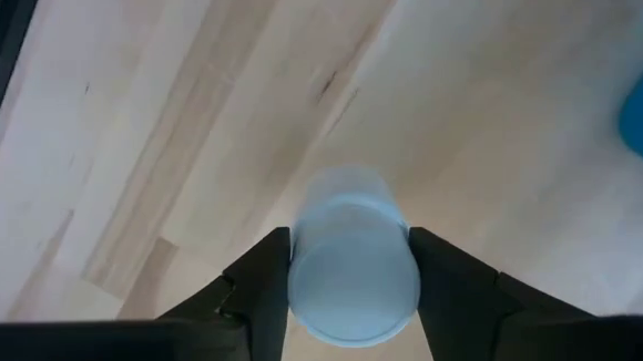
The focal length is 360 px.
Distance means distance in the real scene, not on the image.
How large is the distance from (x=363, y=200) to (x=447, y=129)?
0.080 metres

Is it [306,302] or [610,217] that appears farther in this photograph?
[610,217]

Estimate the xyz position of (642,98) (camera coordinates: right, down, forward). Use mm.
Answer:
(137, -35, 153)

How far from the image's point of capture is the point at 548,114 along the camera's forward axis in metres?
0.161

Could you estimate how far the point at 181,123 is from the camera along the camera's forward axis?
0.175 metres

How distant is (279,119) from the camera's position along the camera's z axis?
6.75 inches

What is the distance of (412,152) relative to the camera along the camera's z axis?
0.170 metres

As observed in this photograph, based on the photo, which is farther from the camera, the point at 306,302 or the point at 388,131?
the point at 388,131

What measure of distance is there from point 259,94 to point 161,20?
5.5 cm

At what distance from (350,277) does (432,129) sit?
99mm

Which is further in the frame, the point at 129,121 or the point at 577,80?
the point at 129,121

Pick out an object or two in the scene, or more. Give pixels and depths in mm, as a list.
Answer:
- bench (171, 112): 175 mm
- pill bottle (353, 260): 92 mm

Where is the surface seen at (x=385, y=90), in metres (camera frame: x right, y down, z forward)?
(0.029, -0.041, 0.165)

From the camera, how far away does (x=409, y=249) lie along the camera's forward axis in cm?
10.0

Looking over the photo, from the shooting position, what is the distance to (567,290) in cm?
18.0

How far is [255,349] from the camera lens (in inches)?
2.55

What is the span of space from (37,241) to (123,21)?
131mm

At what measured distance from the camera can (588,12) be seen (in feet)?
0.497
